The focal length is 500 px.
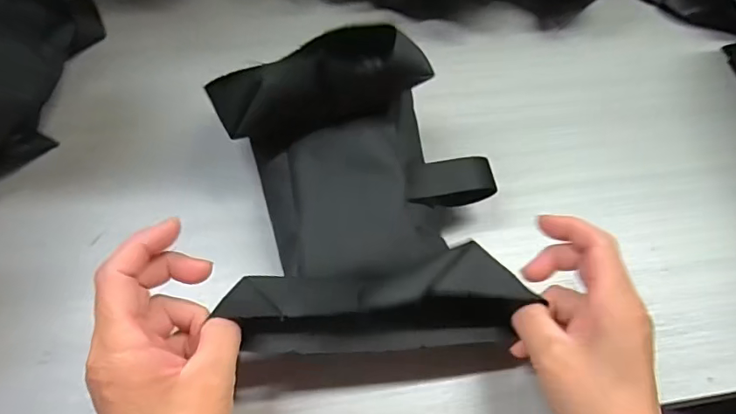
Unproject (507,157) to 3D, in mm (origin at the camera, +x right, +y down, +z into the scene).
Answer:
(124, -44, 445)

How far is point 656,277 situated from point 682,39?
277 mm

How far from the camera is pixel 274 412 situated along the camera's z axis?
32.9 cm

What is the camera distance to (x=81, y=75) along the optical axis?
0.446m

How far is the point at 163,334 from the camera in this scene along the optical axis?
0.288 m

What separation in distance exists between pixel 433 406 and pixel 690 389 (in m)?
0.179

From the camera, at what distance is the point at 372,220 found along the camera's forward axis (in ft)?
1.063

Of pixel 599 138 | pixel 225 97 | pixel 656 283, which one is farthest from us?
pixel 599 138

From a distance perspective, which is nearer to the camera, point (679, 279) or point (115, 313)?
point (115, 313)

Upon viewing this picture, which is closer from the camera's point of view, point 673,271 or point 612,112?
point 673,271

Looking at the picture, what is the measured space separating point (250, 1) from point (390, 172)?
0.293m

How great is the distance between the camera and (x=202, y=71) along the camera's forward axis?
0.466m

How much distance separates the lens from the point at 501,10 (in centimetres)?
51.4

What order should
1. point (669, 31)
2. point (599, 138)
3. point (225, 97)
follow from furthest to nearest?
point (669, 31), point (599, 138), point (225, 97)

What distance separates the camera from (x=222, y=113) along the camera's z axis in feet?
1.137

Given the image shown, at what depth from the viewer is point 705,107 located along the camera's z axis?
18.69 inches

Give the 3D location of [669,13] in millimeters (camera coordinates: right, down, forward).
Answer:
(317, -204, 525)

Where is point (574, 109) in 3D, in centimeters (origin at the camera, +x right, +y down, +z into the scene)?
(19.7, -9.3, 47.5)

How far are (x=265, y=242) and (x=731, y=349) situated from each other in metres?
0.346

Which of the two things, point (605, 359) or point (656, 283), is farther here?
point (656, 283)

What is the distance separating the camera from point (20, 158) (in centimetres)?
39.0

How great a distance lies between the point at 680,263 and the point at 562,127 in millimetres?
152

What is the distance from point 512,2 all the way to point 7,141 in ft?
1.556
